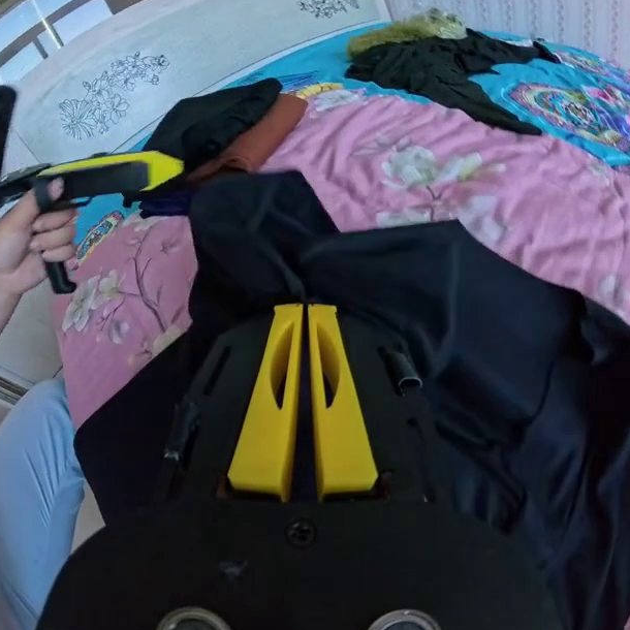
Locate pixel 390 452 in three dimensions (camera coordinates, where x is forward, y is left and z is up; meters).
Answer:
(0.065, -0.019, -0.033)

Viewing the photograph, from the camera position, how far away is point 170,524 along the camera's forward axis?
0.044 meters

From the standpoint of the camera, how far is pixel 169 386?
0.916 feet

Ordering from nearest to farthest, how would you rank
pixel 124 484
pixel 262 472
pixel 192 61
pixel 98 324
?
pixel 262 472 → pixel 124 484 → pixel 98 324 → pixel 192 61

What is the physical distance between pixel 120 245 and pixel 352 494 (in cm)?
60.1

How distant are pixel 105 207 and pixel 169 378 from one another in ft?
2.268

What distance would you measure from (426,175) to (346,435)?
0.393 metres

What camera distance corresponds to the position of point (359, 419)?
2.85 inches

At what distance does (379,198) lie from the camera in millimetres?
358

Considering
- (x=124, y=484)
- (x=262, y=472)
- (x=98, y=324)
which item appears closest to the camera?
(x=262, y=472)

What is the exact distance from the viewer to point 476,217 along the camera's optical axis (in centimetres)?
29.5

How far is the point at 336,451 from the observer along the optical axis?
0.065 meters

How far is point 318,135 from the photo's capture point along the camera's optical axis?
474mm

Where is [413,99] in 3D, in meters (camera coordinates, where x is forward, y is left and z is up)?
(0.499, -0.216, 0.456)

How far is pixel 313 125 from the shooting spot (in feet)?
1.654

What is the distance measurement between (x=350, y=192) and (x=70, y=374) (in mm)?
528

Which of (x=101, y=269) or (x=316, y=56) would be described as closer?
(x=101, y=269)

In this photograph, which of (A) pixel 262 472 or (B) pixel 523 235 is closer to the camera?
(A) pixel 262 472

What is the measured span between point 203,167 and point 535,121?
0.617 metres

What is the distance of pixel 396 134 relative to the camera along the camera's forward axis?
42.1cm

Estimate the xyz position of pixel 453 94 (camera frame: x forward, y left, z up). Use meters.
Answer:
(0.475, -0.305, 0.468)

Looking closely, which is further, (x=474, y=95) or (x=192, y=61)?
(x=192, y=61)

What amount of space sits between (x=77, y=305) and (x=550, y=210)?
76.2 cm
